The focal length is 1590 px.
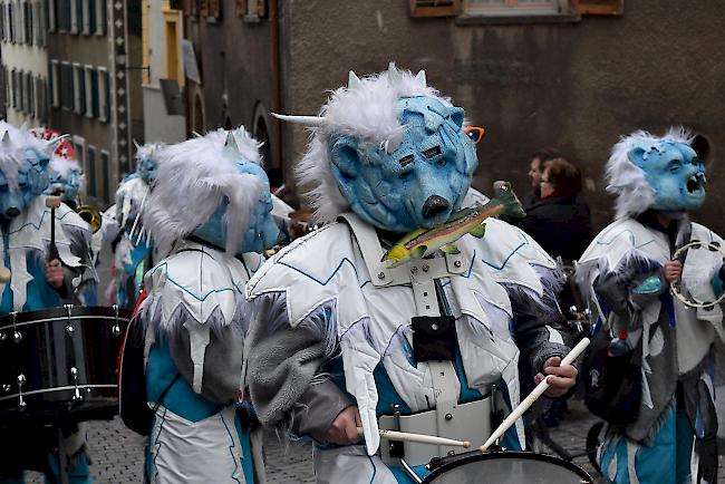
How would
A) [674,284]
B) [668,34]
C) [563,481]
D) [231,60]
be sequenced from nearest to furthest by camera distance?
[563,481]
[674,284]
[668,34]
[231,60]

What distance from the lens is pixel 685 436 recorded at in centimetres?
763

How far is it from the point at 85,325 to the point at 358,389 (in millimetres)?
2846

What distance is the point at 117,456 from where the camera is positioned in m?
9.96

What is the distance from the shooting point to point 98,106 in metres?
39.7

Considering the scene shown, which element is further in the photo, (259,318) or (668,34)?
(668,34)

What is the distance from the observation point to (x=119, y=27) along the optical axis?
121ft

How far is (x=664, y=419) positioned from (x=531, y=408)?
3.01 meters

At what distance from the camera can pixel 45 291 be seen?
8320 millimetres

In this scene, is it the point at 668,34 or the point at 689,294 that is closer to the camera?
the point at 689,294

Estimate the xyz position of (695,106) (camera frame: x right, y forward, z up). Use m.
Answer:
(3.16, 15.09, 1.29)

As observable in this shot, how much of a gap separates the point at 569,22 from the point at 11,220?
8.52m

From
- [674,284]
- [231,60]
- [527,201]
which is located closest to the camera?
[674,284]

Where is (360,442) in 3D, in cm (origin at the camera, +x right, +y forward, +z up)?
(0, 446, -56)

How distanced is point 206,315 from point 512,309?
1663 mm

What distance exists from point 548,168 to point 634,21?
5.38 meters

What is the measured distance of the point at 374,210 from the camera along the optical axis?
4.53m

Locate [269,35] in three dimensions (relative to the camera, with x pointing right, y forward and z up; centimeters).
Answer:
(-105, 1786, 232)

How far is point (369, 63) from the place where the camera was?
16.0 meters

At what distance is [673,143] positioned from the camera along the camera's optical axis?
306 inches

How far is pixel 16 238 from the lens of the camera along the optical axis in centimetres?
829

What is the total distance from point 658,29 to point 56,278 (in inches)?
333
